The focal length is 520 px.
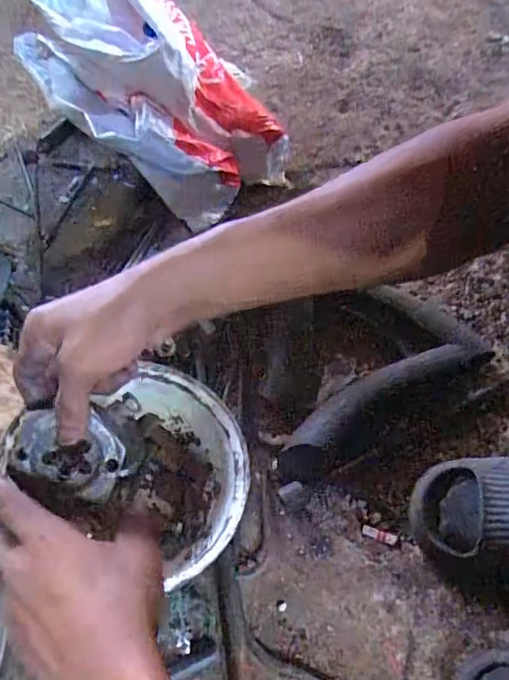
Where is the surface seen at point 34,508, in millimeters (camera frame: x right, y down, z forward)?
(-136, 104, 310)

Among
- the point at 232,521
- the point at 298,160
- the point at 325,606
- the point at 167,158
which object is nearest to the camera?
the point at 232,521

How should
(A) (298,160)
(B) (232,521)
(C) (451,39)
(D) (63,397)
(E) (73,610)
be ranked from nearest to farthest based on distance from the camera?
(E) (73,610), (D) (63,397), (B) (232,521), (A) (298,160), (C) (451,39)

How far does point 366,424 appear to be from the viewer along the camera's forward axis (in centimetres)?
57.3

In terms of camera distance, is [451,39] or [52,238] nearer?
[52,238]

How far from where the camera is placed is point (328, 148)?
87.5 centimetres

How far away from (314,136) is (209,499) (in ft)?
2.100

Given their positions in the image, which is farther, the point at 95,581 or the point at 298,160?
the point at 298,160

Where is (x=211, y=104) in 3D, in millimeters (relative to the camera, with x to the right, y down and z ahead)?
(-60, -323, 718)

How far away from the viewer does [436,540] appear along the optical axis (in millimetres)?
501

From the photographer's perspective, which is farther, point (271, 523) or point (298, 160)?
point (298, 160)

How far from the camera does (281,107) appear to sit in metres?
0.936

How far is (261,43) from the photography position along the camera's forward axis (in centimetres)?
108.1

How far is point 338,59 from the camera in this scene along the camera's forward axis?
3.309 ft

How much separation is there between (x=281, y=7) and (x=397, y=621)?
3.867 feet

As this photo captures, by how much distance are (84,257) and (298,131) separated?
424mm

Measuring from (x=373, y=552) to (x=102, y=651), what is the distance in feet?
1.105

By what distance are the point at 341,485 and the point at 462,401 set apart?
17.0 centimetres

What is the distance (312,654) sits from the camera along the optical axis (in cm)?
46.6

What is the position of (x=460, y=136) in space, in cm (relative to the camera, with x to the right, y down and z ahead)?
(11.8, -11.6, 30.7)

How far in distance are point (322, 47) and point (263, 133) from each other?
40.7 cm

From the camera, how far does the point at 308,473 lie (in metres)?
0.556

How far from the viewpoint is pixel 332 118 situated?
2.982 ft
